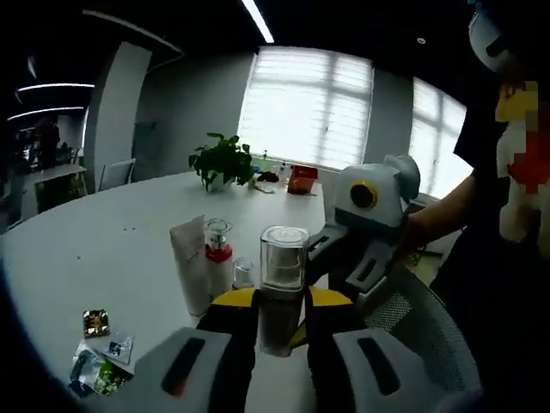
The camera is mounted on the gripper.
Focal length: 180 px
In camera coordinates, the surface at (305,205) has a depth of 1.05 m.
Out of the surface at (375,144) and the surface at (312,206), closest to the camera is the surface at (312,206).
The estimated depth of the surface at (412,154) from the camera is 2.03 m.
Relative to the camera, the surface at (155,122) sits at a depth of 2.49 m.
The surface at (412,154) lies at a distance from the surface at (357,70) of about 1.46 m.
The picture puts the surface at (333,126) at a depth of 2.21 m.
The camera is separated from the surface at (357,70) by 1.90 m.
